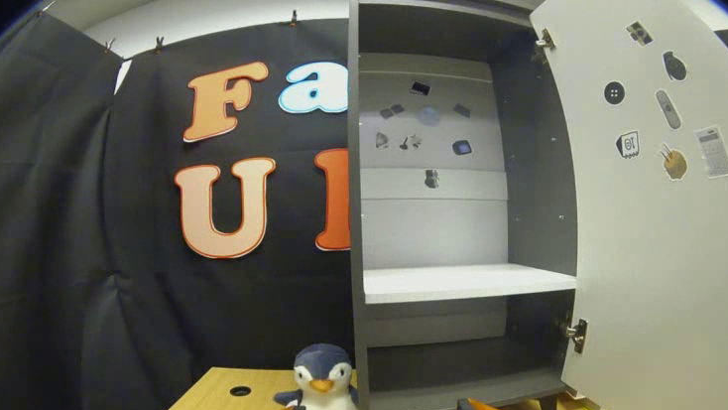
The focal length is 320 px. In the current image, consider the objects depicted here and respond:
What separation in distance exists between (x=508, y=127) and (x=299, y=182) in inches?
22.60

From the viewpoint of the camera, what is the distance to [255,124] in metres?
0.917

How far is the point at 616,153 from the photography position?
35.0 centimetres

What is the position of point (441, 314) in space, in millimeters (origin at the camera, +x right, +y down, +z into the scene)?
(174, 273, 662)

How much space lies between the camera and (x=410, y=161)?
739 millimetres

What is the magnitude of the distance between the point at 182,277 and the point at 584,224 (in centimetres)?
103.0

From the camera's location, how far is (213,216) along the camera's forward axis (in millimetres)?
868

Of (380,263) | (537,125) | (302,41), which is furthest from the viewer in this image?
(302,41)

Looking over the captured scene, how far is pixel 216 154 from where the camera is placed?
89.5 centimetres

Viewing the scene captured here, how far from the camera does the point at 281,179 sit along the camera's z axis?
0.886m

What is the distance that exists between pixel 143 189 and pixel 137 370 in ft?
2.123

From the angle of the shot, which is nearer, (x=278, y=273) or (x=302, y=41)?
(x=278, y=273)

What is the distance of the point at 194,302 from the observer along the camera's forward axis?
0.843m

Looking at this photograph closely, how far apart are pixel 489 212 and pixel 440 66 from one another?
0.466 meters

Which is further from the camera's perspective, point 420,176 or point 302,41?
point 302,41

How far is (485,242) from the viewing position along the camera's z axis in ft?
2.346

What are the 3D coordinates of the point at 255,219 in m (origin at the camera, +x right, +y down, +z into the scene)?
(-0.306, 0.038, 0.870)
